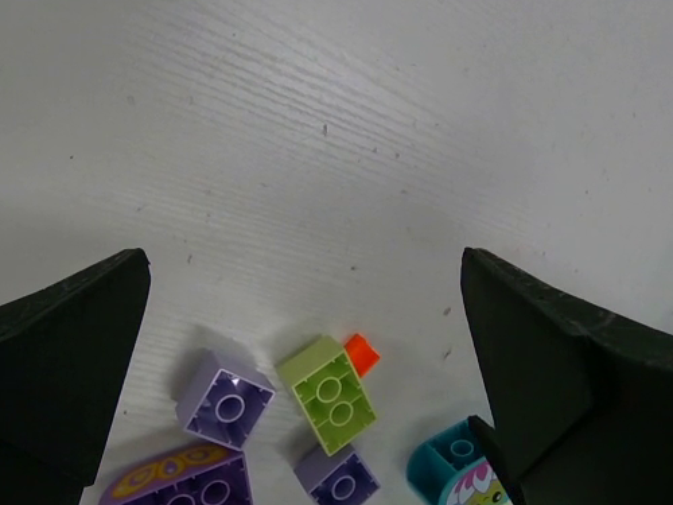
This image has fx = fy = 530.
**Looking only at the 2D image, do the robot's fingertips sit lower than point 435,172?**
yes

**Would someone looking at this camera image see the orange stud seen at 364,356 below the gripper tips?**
yes

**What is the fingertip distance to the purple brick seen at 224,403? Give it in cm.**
12.3

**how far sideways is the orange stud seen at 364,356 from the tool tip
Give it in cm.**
right by 2.8

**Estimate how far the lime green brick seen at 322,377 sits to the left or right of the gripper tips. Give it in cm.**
right by 0.6

